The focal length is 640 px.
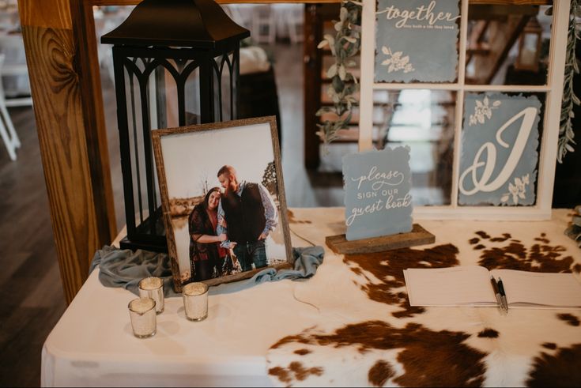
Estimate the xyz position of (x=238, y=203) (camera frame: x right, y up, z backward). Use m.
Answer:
(-0.11, -0.02, -1.34)

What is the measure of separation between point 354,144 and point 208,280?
3.71m

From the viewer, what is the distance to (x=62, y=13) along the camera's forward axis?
152 cm

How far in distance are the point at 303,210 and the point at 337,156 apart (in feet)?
10.0

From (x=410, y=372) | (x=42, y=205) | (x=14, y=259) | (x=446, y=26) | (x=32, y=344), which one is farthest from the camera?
(x=42, y=205)

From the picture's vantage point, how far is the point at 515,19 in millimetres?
3539

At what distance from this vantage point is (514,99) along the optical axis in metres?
1.61

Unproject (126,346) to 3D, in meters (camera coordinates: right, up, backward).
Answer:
(-0.29, -0.27, -1.14)

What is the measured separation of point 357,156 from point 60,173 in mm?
765

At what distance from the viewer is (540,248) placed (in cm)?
152

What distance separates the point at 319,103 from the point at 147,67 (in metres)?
3.08

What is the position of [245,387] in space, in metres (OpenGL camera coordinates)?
(-0.08, -0.34, -1.12)

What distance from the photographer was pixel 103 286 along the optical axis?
136 cm

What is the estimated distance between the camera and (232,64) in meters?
1.51

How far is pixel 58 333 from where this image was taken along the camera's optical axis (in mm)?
1182

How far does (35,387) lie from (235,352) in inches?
50.3

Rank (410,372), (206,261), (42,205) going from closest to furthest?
(410,372) → (206,261) → (42,205)

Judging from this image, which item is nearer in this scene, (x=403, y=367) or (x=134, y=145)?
(x=403, y=367)

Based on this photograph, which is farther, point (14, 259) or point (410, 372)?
point (14, 259)

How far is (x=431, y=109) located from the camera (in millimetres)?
2682

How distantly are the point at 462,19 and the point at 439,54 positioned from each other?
0.10 meters

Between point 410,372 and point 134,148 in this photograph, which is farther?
point 134,148

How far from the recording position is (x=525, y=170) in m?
1.65
